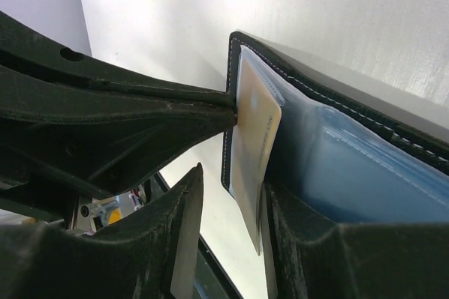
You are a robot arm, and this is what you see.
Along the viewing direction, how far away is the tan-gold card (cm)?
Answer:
13.0 cm
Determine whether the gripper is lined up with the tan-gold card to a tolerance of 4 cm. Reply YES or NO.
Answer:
YES
